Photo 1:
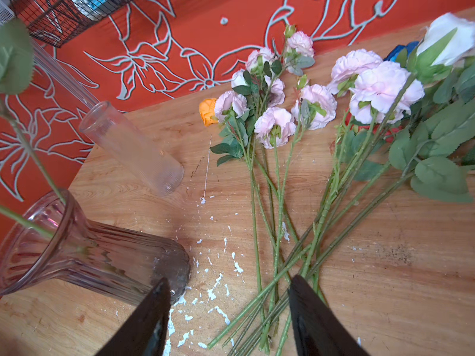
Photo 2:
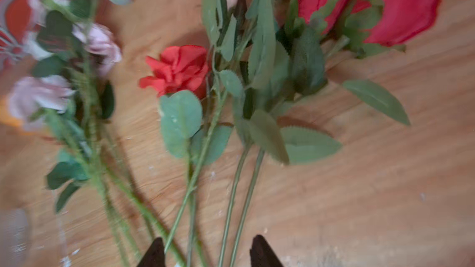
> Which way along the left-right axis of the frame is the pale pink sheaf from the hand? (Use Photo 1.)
right
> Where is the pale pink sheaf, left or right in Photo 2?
left
